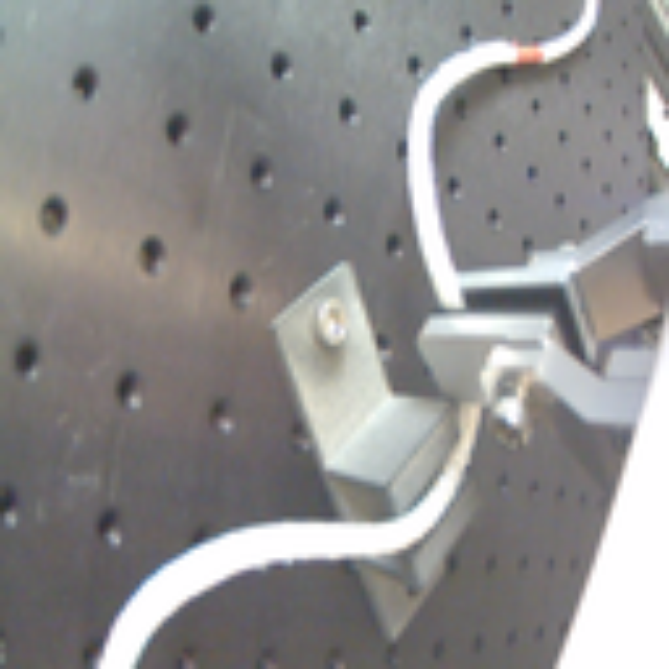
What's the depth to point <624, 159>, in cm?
Roughly 28.8 cm.
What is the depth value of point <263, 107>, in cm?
Roughly 14.6 cm.
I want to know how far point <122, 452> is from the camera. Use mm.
Roughly 123 mm.
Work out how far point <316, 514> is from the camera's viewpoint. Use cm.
Roughly 15.6 cm.
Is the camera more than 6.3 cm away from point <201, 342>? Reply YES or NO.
YES.
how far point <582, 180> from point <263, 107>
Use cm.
Roughly 17.8 cm.
